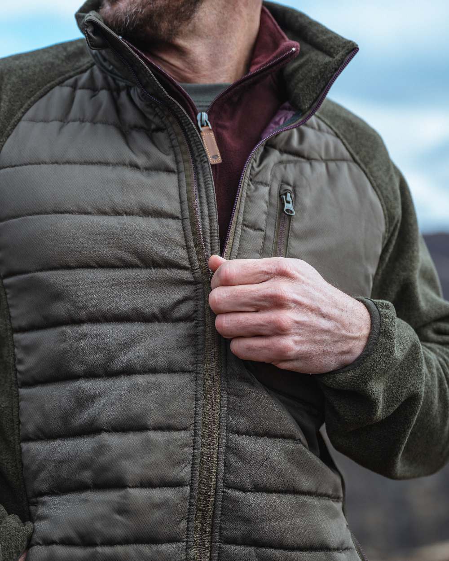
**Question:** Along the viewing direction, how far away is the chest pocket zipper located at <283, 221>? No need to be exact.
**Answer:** 860 mm

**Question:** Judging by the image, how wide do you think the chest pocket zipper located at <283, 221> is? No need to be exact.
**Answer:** 13 mm

